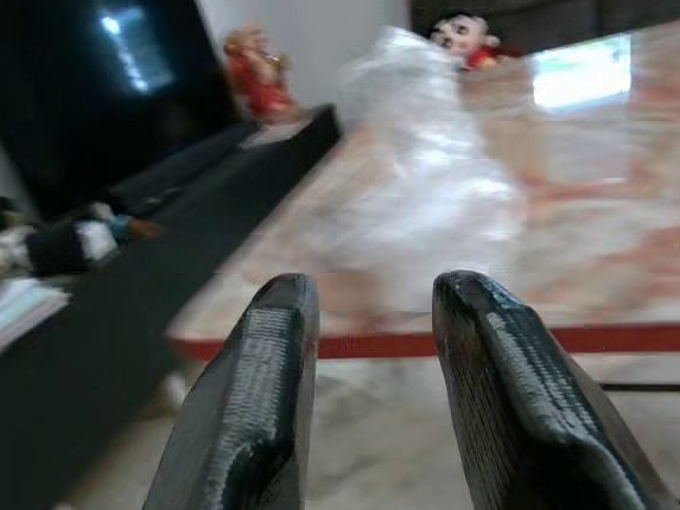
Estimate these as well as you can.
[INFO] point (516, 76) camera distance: 31.5 in.
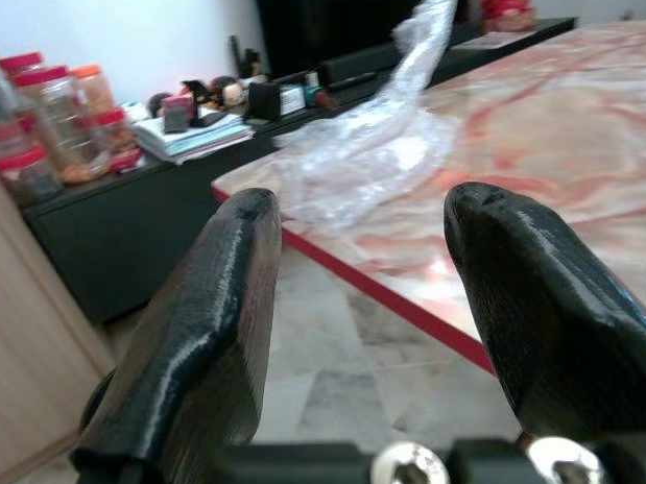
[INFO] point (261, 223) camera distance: 2.9 in.
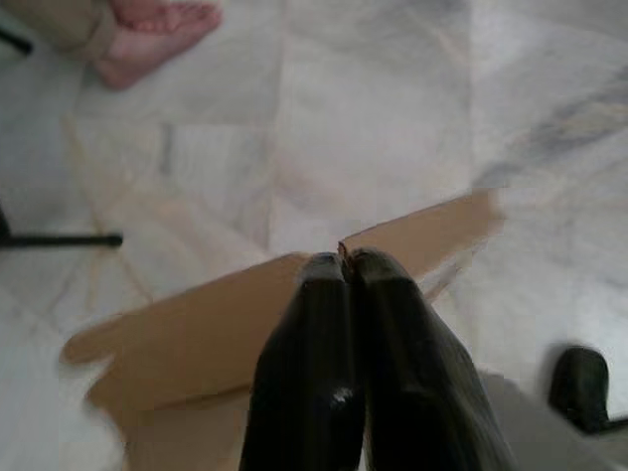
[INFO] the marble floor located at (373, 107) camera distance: 27.2 in.
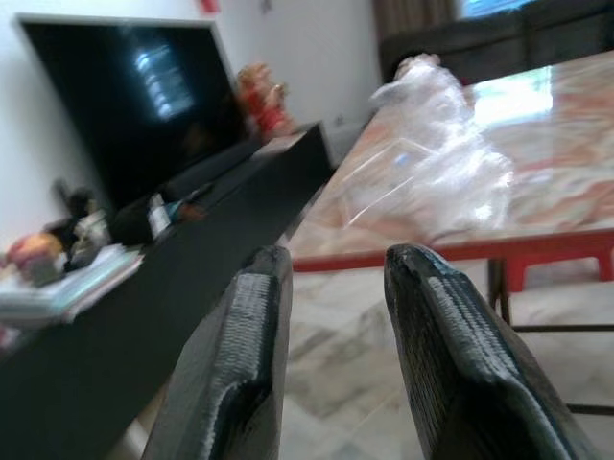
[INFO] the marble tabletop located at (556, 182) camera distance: 15.3 in.
